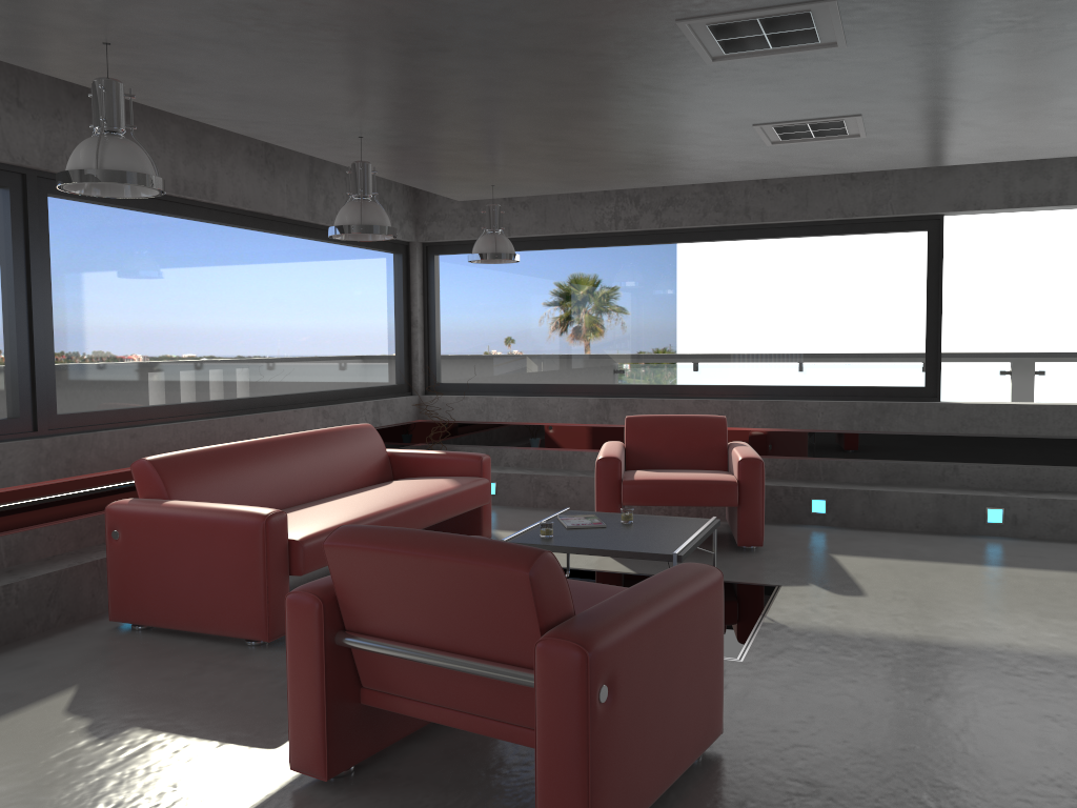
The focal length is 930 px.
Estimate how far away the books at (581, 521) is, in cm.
544.7
